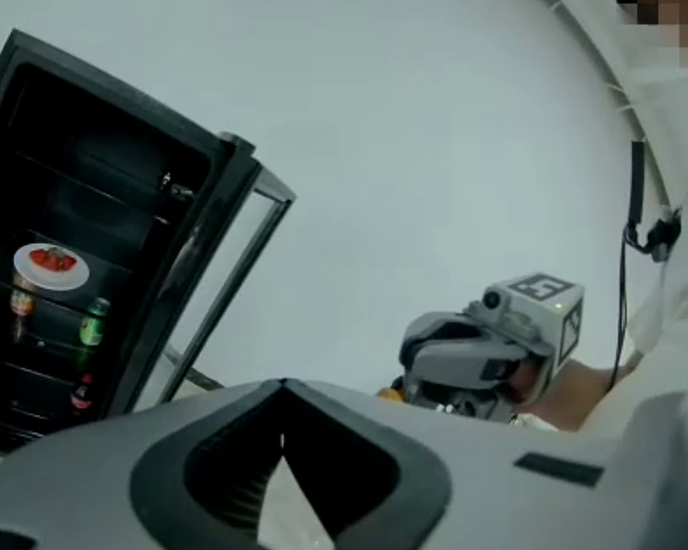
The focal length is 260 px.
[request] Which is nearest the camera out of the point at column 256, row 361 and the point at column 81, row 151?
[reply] the point at column 81, row 151
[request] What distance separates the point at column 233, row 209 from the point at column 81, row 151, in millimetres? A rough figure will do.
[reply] 280 millimetres
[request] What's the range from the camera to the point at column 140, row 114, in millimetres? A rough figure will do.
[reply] 236 millimetres
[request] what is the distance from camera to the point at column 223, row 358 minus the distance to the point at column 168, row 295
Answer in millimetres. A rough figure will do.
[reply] 685 millimetres
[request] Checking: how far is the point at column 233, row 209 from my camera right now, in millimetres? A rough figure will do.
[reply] 355 millimetres
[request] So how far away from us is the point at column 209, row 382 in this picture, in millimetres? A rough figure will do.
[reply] 1078 millimetres
